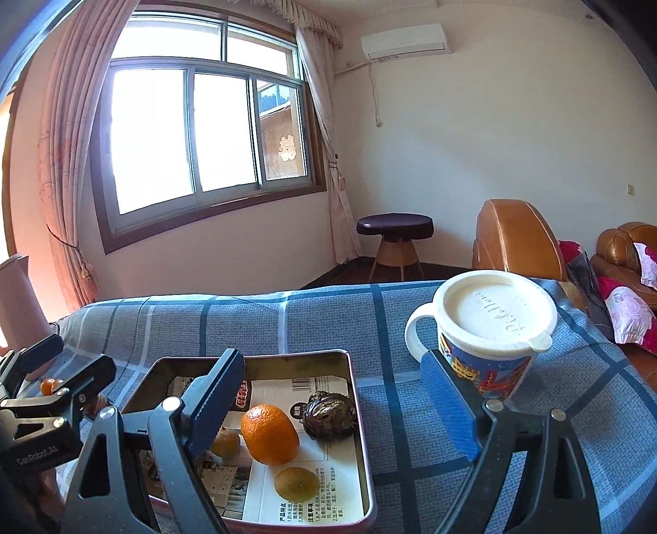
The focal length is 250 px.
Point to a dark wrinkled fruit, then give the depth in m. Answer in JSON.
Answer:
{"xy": [328, 415], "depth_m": 0.168}

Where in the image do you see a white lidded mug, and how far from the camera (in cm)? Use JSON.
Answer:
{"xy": [489, 332], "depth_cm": 14.1}

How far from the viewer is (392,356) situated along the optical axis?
240 mm

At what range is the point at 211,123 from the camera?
125.7 centimetres

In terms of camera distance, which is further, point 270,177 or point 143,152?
point 270,177

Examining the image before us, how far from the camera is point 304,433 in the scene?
18.2cm

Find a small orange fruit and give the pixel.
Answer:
[51, 384]

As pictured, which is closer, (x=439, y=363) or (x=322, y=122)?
(x=439, y=363)

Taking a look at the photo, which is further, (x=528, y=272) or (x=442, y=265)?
(x=442, y=265)

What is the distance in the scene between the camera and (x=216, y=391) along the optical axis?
79 mm

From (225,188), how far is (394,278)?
1417 mm

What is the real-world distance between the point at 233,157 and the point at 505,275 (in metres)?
1.743

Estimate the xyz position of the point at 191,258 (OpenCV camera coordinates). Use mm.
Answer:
(-780, -137, 1253)

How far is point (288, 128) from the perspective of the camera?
1.850 metres

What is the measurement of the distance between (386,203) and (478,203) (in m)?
0.869

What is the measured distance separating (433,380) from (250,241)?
1.646m

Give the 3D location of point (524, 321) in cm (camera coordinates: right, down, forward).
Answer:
(13.6, 2.7, 13.9)

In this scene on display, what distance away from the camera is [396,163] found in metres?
2.079

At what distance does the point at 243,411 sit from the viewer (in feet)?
0.673

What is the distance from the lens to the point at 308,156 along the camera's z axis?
202.1 cm
